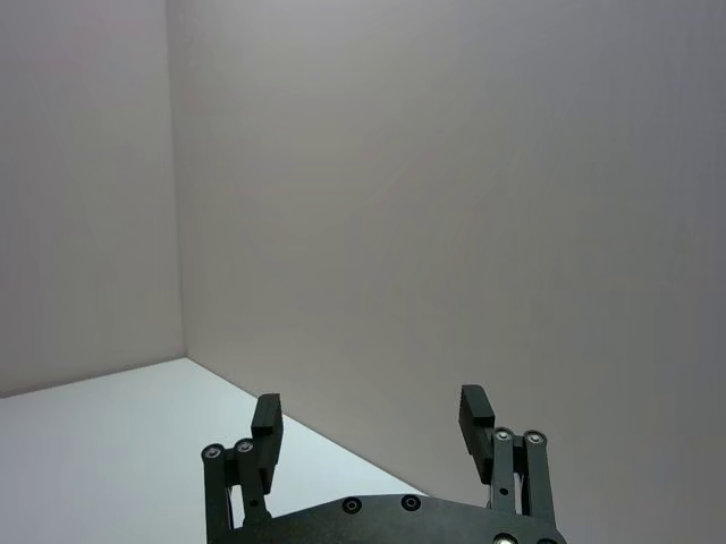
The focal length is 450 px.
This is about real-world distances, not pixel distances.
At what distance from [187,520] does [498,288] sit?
1.223ft

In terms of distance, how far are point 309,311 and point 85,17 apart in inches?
20.63

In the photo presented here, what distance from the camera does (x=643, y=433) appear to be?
323mm

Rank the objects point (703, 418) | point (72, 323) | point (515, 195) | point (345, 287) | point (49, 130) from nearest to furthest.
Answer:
point (703, 418)
point (515, 195)
point (345, 287)
point (49, 130)
point (72, 323)

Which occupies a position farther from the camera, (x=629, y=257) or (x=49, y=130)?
(x=49, y=130)

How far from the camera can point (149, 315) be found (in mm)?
776

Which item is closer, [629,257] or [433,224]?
[629,257]

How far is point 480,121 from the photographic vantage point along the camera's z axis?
389 millimetres

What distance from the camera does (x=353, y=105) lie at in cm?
48.4

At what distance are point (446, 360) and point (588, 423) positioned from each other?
0.140 m

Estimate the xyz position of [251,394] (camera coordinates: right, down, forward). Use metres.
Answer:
(-0.170, 0.191, 0.694)

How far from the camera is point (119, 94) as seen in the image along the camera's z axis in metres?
0.677

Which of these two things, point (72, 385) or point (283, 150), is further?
point (72, 385)

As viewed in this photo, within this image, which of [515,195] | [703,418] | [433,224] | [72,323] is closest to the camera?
[703,418]

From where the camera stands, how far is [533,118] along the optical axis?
0.357 m

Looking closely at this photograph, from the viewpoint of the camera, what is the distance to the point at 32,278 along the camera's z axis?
64.0cm

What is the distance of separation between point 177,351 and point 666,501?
755mm

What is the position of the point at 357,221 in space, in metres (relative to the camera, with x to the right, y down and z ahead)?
(-0.003, -0.058, 0.510)

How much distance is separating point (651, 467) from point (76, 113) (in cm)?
79.2

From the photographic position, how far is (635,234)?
31.6 centimetres

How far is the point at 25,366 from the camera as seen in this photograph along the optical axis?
660mm

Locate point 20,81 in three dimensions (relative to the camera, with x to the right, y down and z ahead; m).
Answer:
(-0.450, -0.254, 0.586)

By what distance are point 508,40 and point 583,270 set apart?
19.5cm
